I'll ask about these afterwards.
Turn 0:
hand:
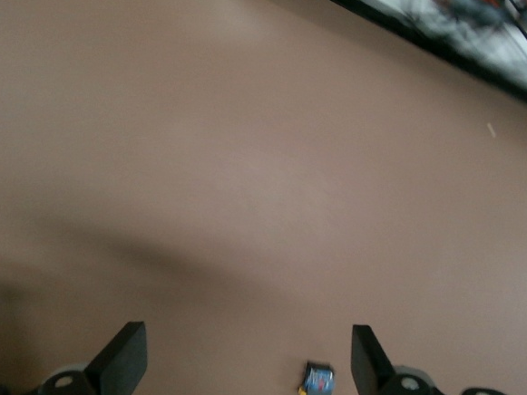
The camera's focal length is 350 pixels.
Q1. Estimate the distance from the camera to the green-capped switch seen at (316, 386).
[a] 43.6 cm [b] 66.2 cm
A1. [a] 43.6 cm

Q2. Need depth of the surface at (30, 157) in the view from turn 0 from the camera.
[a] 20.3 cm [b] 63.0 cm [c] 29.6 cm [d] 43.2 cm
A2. [d] 43.2 cm

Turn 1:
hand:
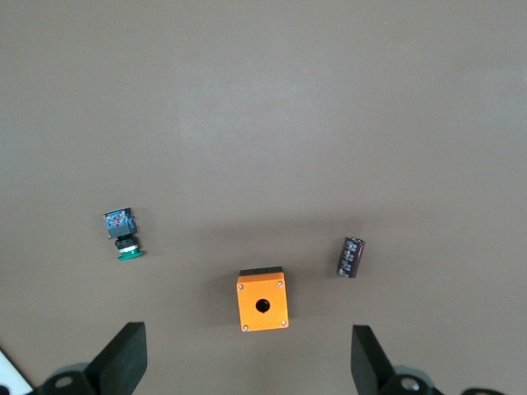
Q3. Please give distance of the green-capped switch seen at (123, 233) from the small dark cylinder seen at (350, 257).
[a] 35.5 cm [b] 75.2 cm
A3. [a] 35.5 cm

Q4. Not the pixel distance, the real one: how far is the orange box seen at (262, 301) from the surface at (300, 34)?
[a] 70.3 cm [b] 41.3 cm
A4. [b] 41.3 cm

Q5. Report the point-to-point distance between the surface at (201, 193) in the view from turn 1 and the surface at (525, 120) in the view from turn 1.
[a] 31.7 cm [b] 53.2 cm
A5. [b] 53.2 cm

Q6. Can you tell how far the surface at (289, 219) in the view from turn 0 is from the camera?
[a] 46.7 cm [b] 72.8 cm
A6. [a] 46.7 cm

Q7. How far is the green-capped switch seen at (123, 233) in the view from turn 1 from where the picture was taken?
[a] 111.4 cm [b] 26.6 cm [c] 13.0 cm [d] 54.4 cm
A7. [d] 54.4 cm

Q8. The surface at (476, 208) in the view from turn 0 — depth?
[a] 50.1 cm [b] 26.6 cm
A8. [a] 50.1 cm

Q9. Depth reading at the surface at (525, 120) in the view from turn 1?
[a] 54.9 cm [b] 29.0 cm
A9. [a] 54.9 cm

